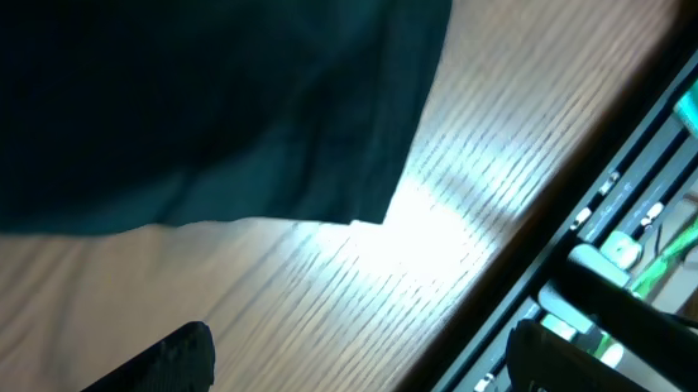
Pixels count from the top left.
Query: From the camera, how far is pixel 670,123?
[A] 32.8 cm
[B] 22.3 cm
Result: B
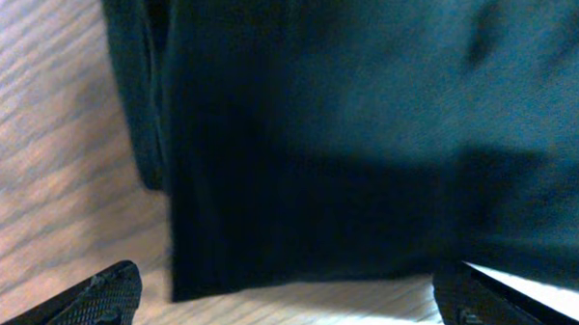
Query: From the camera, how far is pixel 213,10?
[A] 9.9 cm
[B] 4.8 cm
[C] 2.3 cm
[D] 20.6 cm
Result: A
